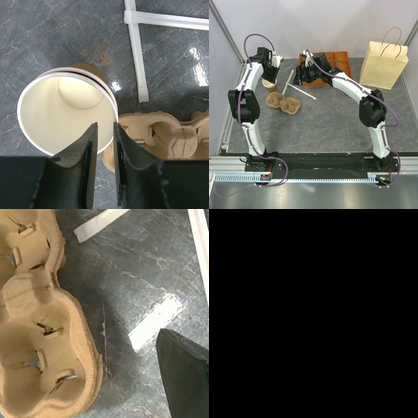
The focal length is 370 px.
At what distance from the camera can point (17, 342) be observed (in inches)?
13.21

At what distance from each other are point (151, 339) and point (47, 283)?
0.099m

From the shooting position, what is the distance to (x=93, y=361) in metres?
0.280

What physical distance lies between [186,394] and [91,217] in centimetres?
25.1

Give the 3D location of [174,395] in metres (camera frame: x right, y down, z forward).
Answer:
(0.024, 0.029, 0.136)

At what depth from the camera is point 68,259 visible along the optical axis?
351mm

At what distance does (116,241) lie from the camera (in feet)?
1.089

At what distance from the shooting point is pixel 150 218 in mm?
321

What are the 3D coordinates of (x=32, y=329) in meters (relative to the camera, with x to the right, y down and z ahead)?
(-0.068, 0.015, 0.339)

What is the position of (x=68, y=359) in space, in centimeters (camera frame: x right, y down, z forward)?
(-3.4, 4.1, 33.5)

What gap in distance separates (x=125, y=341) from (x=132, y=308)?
2.9cm

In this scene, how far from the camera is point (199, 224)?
30.1 centimetres

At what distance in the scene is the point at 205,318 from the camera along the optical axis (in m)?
0.298

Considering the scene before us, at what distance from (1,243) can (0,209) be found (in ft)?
0.131

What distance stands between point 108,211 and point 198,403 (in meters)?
0.249

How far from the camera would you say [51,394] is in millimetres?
306

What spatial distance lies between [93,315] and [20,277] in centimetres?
7.4

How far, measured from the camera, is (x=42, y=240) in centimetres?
35.5
